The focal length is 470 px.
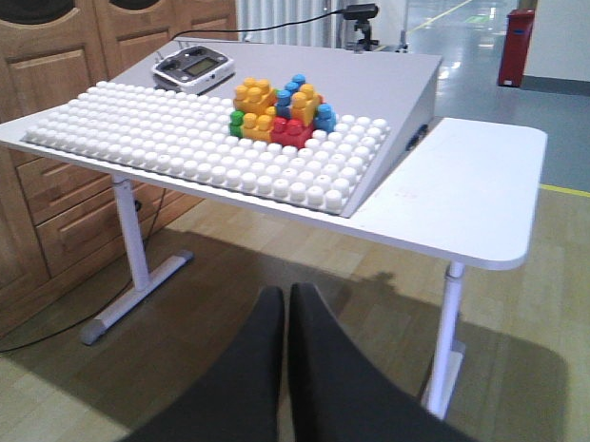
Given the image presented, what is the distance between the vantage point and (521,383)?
52.84 inches

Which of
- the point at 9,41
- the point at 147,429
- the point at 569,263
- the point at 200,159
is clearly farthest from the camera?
the point at 569,263

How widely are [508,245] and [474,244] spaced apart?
0.153ft

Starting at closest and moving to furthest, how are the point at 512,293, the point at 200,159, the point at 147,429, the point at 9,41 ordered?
1. the point at 147,429
2. the point at 200,159
3. the point at 9,41
4. the point at 512,293

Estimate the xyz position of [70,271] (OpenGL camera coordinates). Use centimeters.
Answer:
(-76.3, -17.2, -161.0)

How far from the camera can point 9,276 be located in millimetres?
1412

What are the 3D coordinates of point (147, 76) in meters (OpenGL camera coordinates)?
(-0.376, 0.368, -1.181)

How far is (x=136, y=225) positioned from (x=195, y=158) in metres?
0.717

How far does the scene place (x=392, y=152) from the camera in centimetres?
80.6

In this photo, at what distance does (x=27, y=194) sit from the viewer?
1.396 metres

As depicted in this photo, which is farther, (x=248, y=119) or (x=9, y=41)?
(x=9, y=41)

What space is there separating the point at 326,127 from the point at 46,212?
42.57 inches

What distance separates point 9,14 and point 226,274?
40.17 inches

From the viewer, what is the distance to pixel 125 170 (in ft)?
2.916

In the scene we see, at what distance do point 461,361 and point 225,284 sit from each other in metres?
0.787

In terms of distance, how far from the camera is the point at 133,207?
144.1 cm

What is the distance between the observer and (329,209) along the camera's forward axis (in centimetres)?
70.6

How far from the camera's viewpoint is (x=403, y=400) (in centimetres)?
7.5

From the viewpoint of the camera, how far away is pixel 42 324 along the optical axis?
149.1cm

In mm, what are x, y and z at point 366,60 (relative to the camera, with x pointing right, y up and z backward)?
(170, 381, -1104)

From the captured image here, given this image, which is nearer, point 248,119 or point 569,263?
point 248,119

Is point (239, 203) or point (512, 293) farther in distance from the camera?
point (512, 293)

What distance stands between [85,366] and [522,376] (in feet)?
4.027
